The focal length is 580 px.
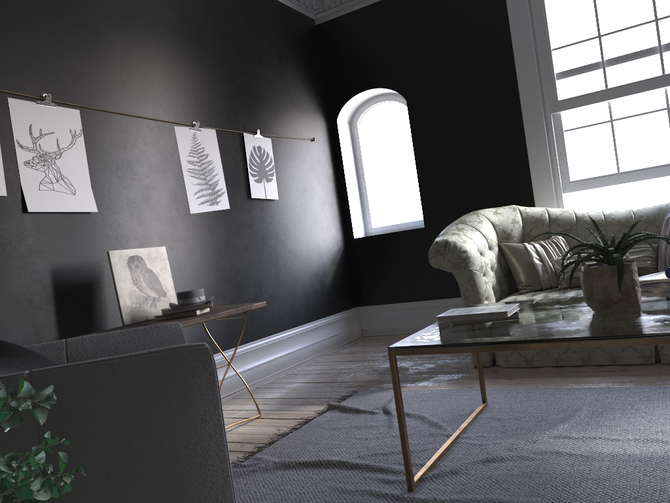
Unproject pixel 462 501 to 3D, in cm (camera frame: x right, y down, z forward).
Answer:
(45, 85, 207)

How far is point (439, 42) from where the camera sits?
5.73 metres

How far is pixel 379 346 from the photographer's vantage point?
5.63m

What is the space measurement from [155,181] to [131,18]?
1156 mm

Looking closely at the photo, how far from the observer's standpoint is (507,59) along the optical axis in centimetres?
542

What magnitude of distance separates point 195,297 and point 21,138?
4.30 ft

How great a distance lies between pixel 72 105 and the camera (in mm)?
3575

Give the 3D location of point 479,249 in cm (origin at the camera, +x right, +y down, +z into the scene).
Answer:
(108, -10, 431)

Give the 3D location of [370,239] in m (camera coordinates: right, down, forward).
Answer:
(0.38, -0.26, 6.29)

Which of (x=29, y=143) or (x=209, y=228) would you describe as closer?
(x=29, y=143)

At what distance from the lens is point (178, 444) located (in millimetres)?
1232

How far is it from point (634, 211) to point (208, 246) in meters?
3.32

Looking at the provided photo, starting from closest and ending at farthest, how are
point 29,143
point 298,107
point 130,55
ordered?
1. point 29,143
2. point 130,55
3. point 298,107

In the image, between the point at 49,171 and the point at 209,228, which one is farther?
the point at 209,228

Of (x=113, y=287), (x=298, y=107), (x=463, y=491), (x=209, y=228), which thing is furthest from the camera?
(x=298, y=107)

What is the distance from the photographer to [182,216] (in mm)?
4275

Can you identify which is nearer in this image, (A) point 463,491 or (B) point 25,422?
(B) point 25,422

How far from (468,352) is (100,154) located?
2767 mm

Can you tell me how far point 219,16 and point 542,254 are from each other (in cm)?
331

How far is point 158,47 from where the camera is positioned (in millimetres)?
4272

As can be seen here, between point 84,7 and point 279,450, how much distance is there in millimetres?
3026

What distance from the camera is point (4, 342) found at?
5.45 ft

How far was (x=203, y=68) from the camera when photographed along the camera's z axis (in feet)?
15.4
